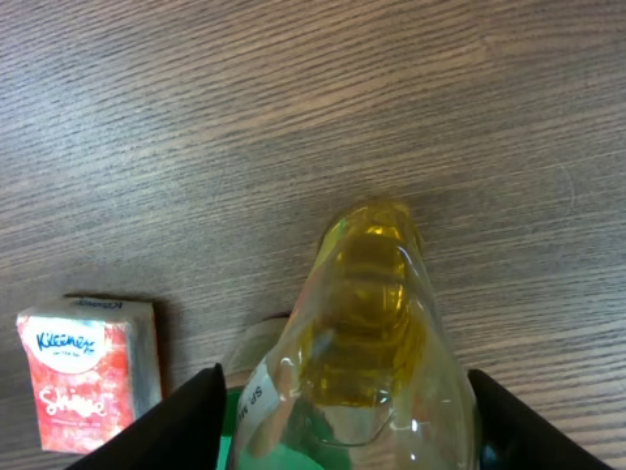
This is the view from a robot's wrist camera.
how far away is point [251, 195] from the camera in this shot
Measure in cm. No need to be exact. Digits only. 19
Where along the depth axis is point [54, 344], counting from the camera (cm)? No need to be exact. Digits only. 20
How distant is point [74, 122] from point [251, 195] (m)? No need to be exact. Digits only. 0.09
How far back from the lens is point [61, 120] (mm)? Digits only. 200
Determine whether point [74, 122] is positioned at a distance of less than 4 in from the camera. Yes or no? no
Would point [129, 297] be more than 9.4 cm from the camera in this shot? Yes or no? yes
